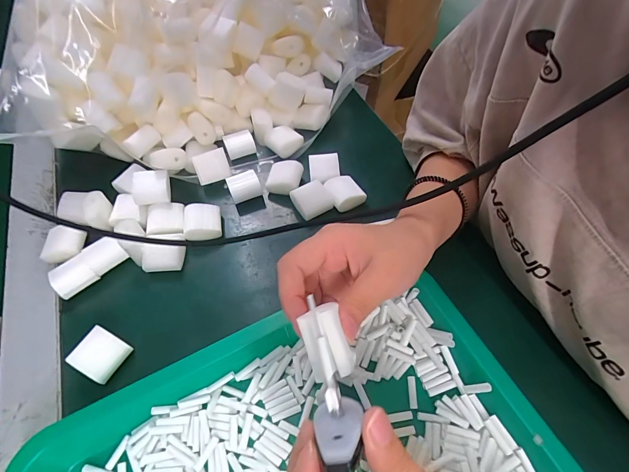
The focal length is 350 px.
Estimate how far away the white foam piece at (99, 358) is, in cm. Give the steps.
Endpoints: (116, 336), (84, 375)
Physical size ~ 4.2 cm
Size in the image = sqrt((116 - 84)**2 + (375 - 336)**2) = 50 px
Depth = focal length * physical size / size in the image = 350 * 4.2 / 50 = 29.4 cm
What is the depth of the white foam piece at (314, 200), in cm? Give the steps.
Endpoints: (295, 208), (328, 191)
Physical size ~ 3.9 cm
Size in the image = sqrt((328 - 295)**2 + (208 - 191)**2) = 37 px
Depth = focal length * physical size / size in the image = 350 * 3.9 / 37 = 36.9 cm
